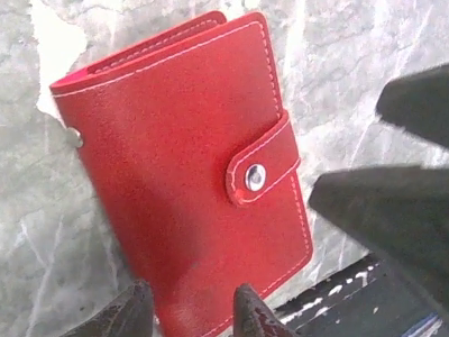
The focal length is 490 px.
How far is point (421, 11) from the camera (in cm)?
24.7
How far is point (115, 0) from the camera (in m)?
0.156
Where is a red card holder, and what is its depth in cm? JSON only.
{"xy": [172, 108], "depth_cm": 15.3}
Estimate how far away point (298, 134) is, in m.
0.215
